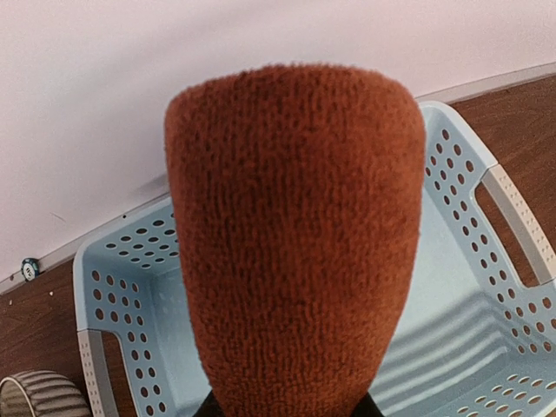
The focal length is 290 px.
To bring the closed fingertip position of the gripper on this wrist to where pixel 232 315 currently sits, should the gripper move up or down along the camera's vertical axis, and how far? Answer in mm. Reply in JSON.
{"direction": "up", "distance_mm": 34}

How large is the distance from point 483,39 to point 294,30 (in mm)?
225

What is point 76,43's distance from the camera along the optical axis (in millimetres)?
140

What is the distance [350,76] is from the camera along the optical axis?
0.153 feet

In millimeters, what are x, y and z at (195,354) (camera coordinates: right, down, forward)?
(-74, 112, 213)

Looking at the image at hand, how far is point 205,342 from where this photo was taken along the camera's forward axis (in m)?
0.060

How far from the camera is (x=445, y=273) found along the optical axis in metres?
0.206

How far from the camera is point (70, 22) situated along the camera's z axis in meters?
0.126

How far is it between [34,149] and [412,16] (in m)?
0.358

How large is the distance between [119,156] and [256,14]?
0.175m

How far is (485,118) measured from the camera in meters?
0.259

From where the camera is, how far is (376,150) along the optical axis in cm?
5.0

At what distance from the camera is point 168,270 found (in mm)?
242

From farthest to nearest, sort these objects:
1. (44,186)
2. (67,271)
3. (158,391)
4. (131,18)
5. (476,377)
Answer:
(67,271) → (44,186) → (158,391) → (476,377) → (131,18)

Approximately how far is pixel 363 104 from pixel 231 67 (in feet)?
0.639

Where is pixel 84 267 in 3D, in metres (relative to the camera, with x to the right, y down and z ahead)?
(-0.145, 0.036, 0.175)

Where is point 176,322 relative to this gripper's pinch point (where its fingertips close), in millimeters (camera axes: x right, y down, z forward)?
(-93, 36, 132)

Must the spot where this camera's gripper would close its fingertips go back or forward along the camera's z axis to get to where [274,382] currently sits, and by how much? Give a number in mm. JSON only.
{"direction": "back", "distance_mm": 39}

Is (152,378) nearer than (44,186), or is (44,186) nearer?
(152,378)

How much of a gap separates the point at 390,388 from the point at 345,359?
16.8 cm

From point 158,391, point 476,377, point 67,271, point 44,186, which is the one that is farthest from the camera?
point 67,271

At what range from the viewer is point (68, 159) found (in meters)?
0.217

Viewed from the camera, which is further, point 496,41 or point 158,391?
point 496,41

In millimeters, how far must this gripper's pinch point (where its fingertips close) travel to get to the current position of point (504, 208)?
153

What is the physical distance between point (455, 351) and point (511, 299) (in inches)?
2.28

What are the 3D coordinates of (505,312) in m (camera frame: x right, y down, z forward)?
(0.164, 0.071, 0.168)
